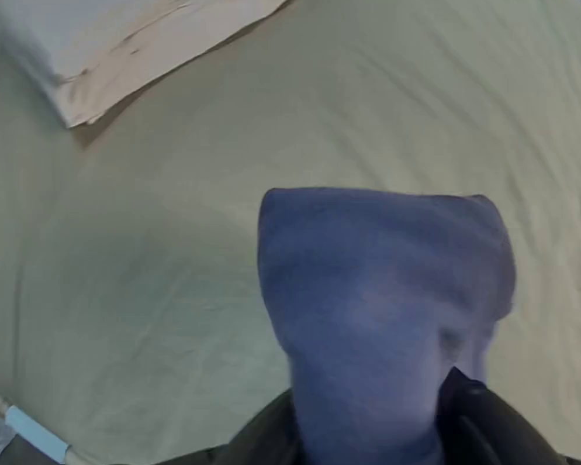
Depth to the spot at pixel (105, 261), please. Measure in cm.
About 21.9 cm.

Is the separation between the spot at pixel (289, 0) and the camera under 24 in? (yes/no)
Yes

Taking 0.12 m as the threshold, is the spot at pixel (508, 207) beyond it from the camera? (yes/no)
Yes

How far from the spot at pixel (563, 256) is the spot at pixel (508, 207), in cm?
Roughly 10.4 cm in a straight line.

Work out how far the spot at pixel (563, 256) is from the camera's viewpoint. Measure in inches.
The depth is 11.3 in.

